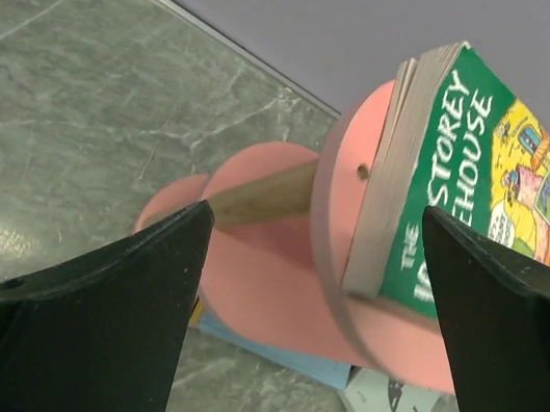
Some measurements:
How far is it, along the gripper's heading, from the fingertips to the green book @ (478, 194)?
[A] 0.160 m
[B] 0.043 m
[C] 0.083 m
B
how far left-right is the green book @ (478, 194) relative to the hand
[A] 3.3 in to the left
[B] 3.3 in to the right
B
